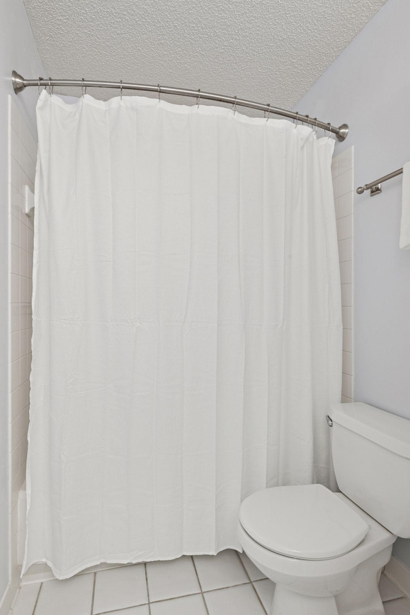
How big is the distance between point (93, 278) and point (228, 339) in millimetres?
614

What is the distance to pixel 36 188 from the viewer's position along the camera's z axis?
138cm

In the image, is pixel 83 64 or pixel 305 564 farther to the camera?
pixel 83 64

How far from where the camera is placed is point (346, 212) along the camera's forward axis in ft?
5.80

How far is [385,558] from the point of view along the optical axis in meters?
1.28

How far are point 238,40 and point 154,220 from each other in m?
0.97

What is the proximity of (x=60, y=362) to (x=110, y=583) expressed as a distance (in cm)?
94

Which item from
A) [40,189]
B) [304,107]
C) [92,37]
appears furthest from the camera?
[304,107]

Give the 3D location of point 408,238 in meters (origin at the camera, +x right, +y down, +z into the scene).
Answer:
(0.72, -0.24, 1.25)

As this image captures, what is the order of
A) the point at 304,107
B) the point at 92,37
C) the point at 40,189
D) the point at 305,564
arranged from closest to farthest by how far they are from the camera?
the point at 305,564 → the point at 40,189 → the point at 92,37 → the point at 304,107

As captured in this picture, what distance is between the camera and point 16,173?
1.37 metres

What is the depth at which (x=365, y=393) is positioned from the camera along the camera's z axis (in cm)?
164

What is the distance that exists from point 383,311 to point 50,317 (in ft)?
4.52

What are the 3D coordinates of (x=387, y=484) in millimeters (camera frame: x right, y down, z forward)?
(636, 618, 1230)

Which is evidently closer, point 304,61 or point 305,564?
point 305,564

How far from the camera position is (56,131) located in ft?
4.50

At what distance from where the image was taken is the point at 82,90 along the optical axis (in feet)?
5.67

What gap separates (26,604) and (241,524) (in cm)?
89

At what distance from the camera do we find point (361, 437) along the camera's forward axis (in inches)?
53.4

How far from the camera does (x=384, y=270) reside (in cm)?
152

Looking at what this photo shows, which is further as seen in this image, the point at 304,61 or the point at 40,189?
the point at 304,61

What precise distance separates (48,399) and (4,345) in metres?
0.28

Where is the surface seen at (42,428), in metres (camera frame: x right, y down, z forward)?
(-0.64, 0.48, 1.39)
